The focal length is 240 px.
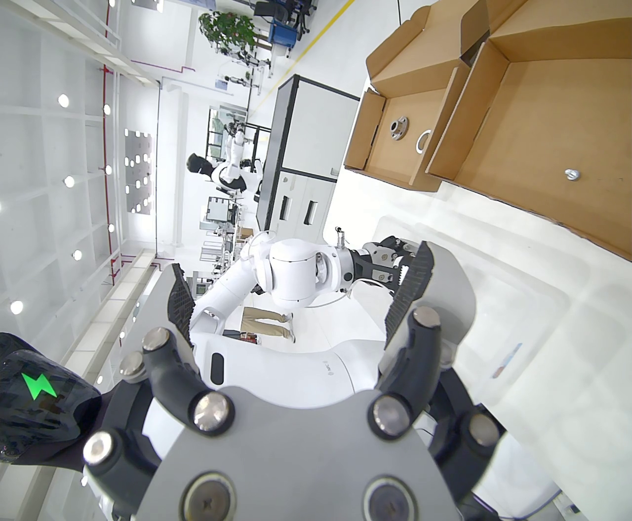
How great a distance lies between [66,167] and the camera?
12.280ft

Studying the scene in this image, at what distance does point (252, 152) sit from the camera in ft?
8.03

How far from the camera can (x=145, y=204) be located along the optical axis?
5380 millimetres

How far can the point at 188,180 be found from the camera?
5.20 m

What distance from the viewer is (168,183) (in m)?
5.28

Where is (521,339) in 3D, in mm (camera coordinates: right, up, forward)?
(304, -120, 308)

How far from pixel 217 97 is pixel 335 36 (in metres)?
3.21

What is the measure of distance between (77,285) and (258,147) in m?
4.59

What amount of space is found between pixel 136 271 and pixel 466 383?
6527 mm

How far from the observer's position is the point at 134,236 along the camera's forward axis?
18.410 feet

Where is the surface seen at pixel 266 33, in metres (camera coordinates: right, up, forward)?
(-0.669, 4.048, 4.142)

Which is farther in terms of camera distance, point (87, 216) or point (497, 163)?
point (87, 216)

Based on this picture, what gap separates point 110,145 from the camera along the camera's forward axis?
4.65 m

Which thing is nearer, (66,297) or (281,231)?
(281,231)

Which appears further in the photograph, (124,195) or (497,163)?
(124,195)

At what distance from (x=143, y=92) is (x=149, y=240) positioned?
10.520 ft

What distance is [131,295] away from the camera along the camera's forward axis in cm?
507.8

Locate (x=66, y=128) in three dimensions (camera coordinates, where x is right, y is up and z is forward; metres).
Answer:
(-3.824, 2.032, 3.587)

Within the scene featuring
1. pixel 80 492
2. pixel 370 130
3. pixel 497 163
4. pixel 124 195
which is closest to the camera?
pixel 497 163

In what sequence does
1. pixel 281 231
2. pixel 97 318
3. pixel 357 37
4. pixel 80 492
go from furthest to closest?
pixel 97 318 > pixel 80 492 > pixel 357 37 > pixel 281 231

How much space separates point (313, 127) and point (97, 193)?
5.59m

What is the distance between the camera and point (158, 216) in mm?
5498

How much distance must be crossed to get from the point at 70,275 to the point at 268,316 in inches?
149.36
